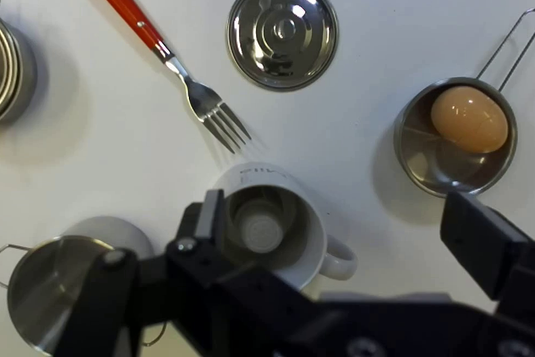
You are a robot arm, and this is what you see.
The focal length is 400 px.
Does the brown egg at (471, 119) measure less than 0.03 m from side to side?
No
Quick check: how far is the brown egg at (471, 119) from the loose lid at (283, 32) in m?
0.16
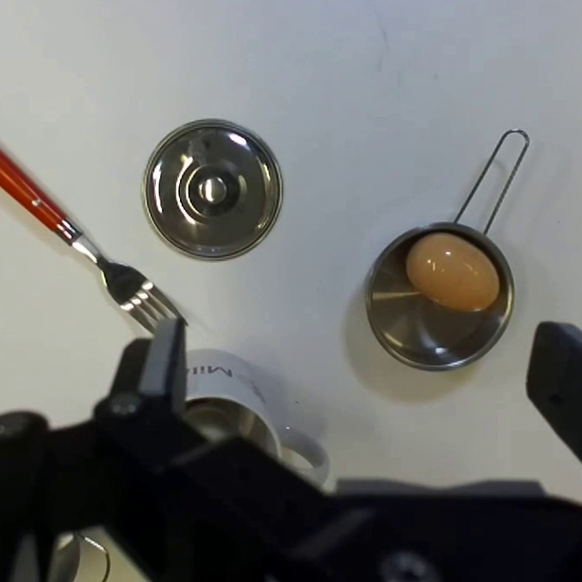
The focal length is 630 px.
Quick check: how far is the mug at (220, 378) from the small pan at (434, 342) in m?
0.15
